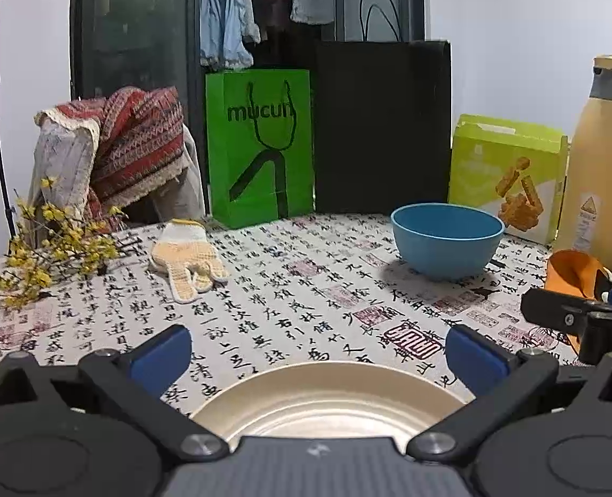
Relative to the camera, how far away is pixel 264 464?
5.6 cm

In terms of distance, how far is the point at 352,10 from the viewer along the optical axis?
2363 mm

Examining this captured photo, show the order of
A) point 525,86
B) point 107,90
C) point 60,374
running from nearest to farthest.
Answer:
point 60,374 < point 107,90 < point 525,86

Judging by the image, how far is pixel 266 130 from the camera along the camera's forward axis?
0.68 meters

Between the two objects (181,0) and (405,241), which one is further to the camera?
(181,0)

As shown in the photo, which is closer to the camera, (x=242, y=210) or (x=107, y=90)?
(x=242, y=210)

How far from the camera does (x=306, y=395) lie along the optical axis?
267 millimetres

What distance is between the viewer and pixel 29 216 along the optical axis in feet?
1.83

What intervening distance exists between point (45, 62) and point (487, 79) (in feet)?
9.81

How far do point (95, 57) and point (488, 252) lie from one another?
206.4 centimetres

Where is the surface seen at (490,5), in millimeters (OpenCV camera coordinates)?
(1438, -1890, 2447)

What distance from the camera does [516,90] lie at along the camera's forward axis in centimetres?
252.0

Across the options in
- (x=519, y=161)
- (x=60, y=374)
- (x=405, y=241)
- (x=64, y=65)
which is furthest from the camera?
(x=64, y=65)

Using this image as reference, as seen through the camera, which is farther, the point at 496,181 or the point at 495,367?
the point at 496,181

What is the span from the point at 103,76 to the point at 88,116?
1008mm

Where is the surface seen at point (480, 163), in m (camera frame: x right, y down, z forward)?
(0.316, -0.152, 0.663)

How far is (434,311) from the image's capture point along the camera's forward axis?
17.02 inches

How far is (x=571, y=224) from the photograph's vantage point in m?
0.50

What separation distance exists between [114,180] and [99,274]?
64.8 cm

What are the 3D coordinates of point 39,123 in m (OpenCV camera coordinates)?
(-0.863, -0.390, 1.031)

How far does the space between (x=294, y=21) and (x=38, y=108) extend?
221.0cm

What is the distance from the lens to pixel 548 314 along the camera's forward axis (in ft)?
0.57

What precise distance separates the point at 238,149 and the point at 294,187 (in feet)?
0.45
